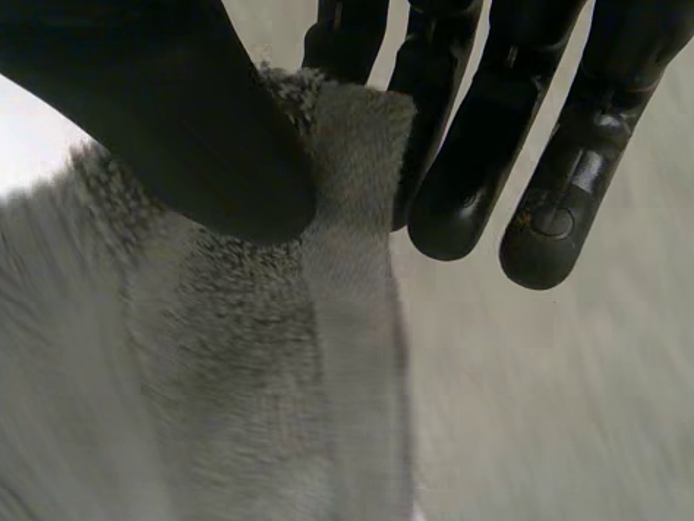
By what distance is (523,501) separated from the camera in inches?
23.86

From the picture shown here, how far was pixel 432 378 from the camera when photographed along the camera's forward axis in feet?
1.970

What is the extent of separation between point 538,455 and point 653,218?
267mm

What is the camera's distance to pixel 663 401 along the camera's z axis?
22.29 inches

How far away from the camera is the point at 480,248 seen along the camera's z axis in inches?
22.47

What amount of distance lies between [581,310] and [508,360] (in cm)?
8.8

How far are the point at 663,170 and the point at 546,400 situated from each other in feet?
0.825

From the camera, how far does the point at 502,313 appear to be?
0.577m

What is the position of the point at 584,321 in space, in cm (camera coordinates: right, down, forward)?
(23.7, 6.0, 56.6)

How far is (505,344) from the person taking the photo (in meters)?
0.582

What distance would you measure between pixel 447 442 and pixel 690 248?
310 millimetres

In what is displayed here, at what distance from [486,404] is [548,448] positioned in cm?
7.9

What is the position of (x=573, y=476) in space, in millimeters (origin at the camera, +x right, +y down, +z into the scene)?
(238, 227, 593)

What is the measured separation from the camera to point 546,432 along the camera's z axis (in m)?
0.590

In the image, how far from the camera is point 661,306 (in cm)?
55.2

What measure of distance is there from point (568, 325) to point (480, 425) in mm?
139

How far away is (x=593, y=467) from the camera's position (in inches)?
23.16

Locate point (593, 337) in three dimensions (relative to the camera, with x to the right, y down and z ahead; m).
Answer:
(0.246, 0.077, 0.567)
